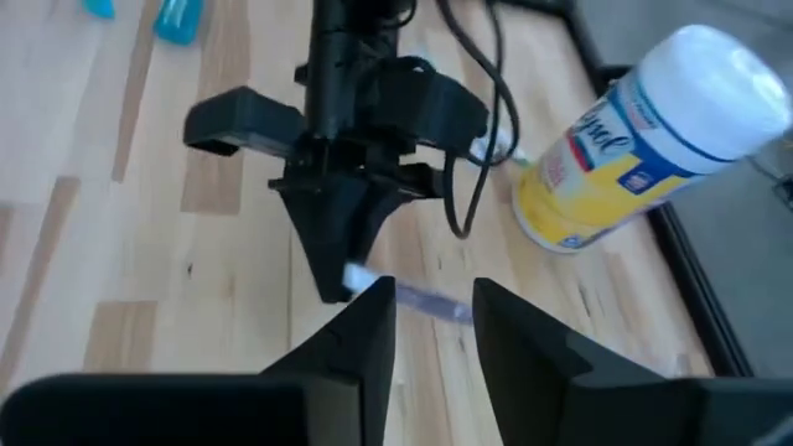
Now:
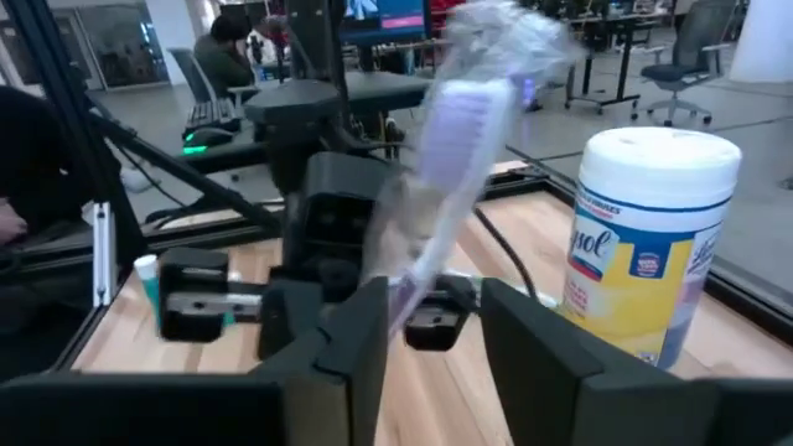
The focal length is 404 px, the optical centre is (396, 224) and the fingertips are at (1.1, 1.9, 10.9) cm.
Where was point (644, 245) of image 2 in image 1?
[648, 166]
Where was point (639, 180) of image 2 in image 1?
[695, 111]
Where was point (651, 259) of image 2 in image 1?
[643, 179]
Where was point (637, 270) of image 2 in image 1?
[625, 181]
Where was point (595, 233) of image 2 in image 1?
[615, 132]
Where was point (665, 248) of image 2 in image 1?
[662, 176]
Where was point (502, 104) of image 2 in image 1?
out of view
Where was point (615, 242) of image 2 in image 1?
[627, 150]
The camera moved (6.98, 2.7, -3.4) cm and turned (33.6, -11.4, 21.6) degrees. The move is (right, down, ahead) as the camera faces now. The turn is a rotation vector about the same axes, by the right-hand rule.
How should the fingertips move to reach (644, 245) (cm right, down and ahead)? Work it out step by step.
Match in image 1: (648, 166)
Lens distortion: small
Corrected for the turn = (648, 166) rotated by (-33.6, 11.4, -21.6) degrees = (783, 291)
Parallax in x = 783 - 644 = 139 px
Pixels from centre = 783 - 396 = 387 px
Depth = (focal length * move right - pixels from centre * move ahead) / parallax = (404 * 6.98 - 387 * (-3.4)) / 139 = (2819.92 - (-1315.8)) / 139 = 4135.72 / 139 = 29.8 cm
Right of the camera ≈ 18.5 cm
Down from the camera ≈ 1.6 cm
Offset = (right, down, depth) - fingertips = (18.5, 1.6, 29.8) - (1.1, 1.9, 10.9) = (17.4, -0.3, 18.9) cm
Between the fingers? no
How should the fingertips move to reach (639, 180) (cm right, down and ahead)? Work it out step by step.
Match in image 1: (695, 111)
Lens distortion: small
Corrected for the turn = (695, 111) rotated by (-33.6, 11.4, -21.6) degrees = (784, 219)
Parallax in x = 784 - 639 = 145 px
Pixels from centre = 784 - 396 = 388 px
Depth = (focal length * move right - pixels from centre * move ahead) / parallax = (404 * 6.98 - 388 * (-3.4)) / 145 = (2819.92 - (-1319.2)) / 145 = 4139.12 / 145 = 28.5 cm
Right of the camera ≈ 17.3 cm
Down from the camera ≈ -3.2 cm
Offset = (right, down, depth) - fingertips = (17.3, -3.2, 28.5) - (1.1, 1.9, 10.9) = (16.2, -5.1, 17.6) cm
Between the fingers? no
